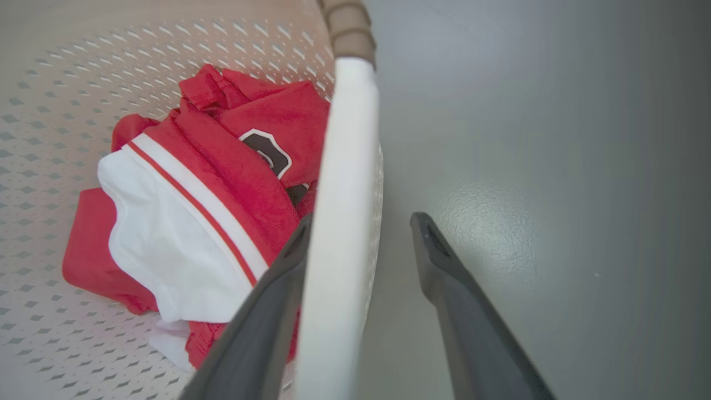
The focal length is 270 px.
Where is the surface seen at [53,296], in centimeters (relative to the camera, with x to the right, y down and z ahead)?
(-22.3, 7.2, 18.7)

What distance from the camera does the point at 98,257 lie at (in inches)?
7.18

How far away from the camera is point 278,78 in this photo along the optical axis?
6.92 inches

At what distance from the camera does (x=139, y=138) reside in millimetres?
165

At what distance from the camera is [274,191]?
0.524 ft

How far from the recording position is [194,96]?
0.17 metres

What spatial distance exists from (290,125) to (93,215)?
16.1cm

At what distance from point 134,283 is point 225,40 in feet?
0.57

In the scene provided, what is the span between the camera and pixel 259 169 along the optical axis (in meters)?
0.16

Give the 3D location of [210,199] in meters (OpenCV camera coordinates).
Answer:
(-0.081, 0.000, 0.150)

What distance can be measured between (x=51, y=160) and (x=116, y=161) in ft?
0.24

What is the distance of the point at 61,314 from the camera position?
0.607 ft

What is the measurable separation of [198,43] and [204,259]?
130 mm

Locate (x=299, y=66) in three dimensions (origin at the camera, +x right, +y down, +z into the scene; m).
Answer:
(-0.034, -0.080, 0.162)

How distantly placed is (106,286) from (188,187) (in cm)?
11.5

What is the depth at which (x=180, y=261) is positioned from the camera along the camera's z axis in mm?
155

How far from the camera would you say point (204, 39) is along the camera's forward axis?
0.16 m

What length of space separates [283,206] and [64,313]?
18.9 cm
